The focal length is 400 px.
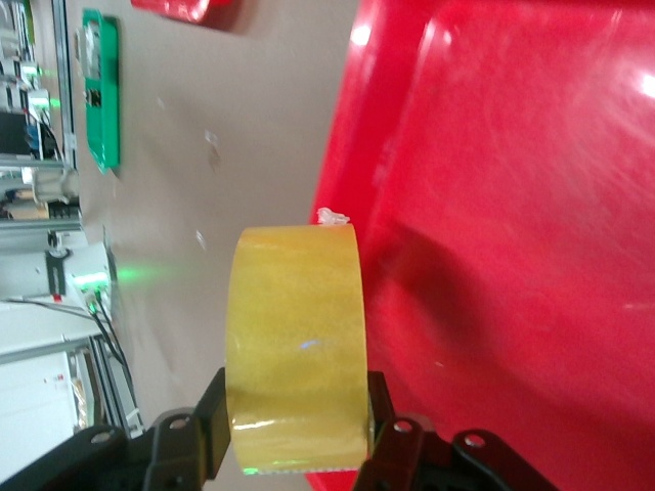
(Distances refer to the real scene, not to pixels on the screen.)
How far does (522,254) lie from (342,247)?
0.082m

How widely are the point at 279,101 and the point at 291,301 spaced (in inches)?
9.27

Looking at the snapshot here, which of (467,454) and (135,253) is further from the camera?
(135,253)

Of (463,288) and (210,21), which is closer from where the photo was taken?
(463,288)

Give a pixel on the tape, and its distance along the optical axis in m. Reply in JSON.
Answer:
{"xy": [298, 327], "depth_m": 0.129}

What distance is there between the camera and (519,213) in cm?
17.0

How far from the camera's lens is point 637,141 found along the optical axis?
13.5 cm

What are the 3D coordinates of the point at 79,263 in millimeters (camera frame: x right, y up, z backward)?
(-681, -44, -1067)

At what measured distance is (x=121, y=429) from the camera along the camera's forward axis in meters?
0.113

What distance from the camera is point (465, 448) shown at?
0.103 metres

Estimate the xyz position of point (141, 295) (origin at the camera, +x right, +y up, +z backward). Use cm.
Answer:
(-39.4, -10.1, -82.6)

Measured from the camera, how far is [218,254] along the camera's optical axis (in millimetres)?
458

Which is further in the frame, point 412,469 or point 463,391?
point 463,391

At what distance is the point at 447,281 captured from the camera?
20.4 cm

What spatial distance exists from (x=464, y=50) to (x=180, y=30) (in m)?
0.436

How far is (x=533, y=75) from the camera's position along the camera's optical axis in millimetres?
160

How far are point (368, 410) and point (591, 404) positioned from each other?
9.4 centimetres

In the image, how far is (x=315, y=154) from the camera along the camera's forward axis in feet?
0.951
